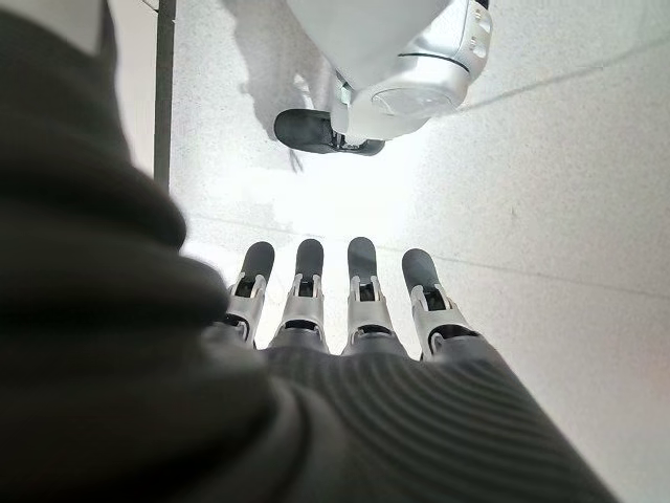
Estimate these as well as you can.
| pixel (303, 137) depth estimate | 47.4 centimetres |
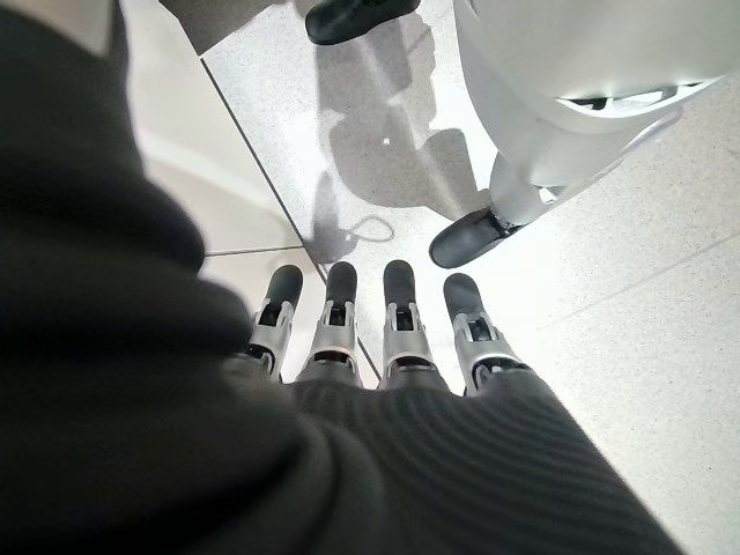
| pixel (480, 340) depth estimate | 9.7 centimetres |
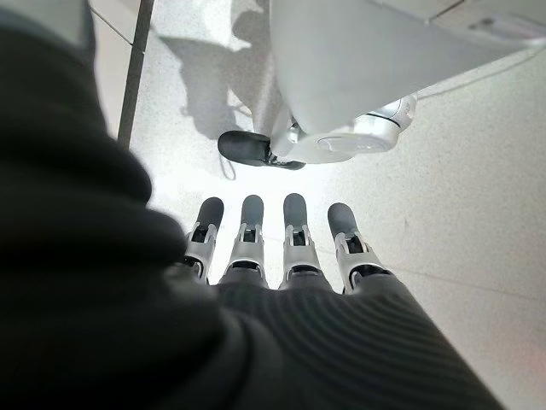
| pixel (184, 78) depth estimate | 47.8 centimetres |
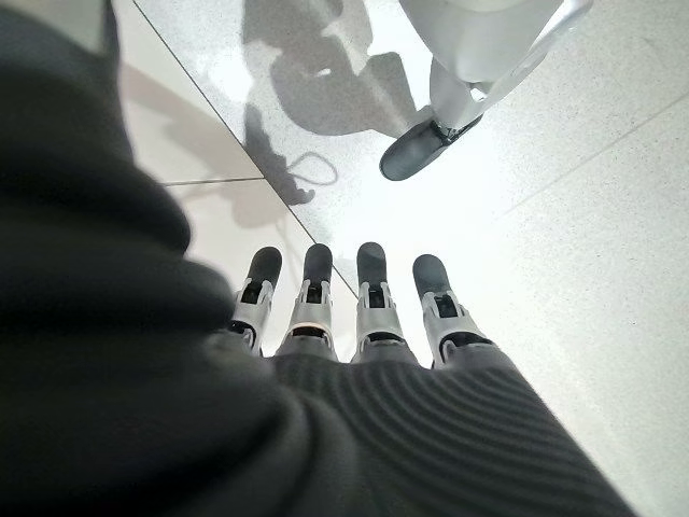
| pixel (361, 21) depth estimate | 49.7 centimetres |
